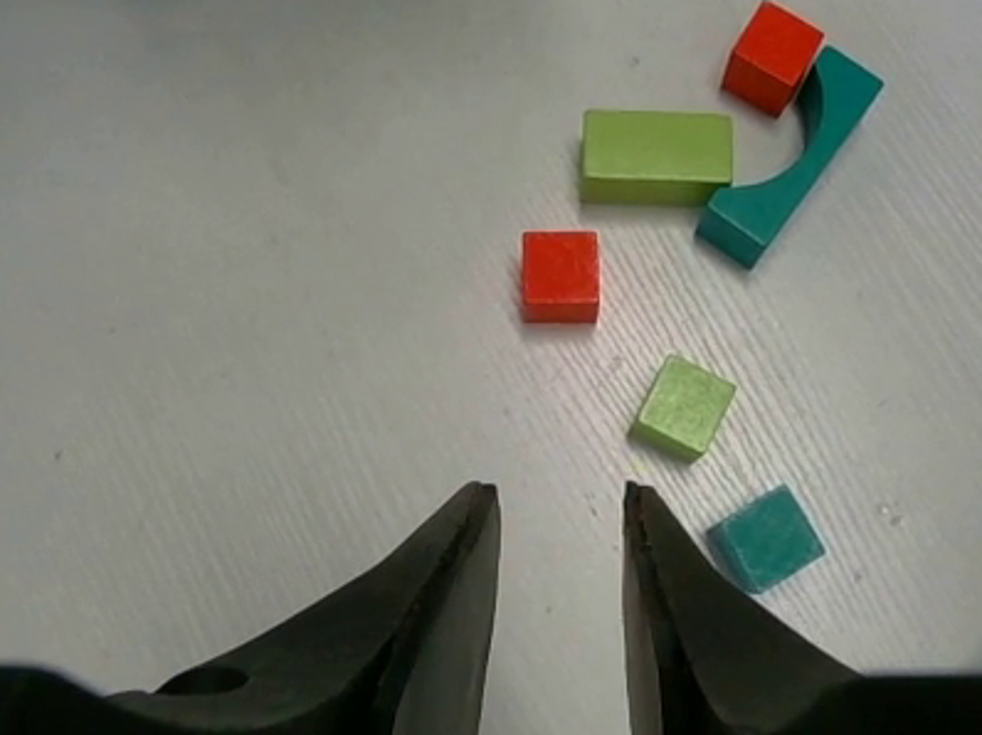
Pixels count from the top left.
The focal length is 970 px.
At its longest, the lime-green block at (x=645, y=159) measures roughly 5 cm.
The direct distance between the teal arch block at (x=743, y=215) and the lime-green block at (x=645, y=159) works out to 4 cm.
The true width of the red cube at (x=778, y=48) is 3 cm.
